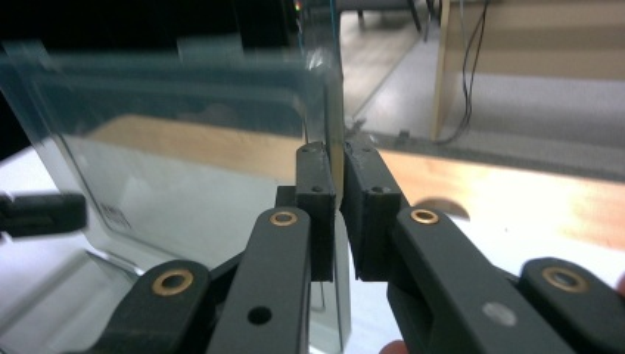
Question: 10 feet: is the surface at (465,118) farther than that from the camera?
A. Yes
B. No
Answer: B

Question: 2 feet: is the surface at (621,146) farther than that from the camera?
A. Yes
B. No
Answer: A

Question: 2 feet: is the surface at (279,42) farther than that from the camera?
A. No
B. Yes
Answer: B

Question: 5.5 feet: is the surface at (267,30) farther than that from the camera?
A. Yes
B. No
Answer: B

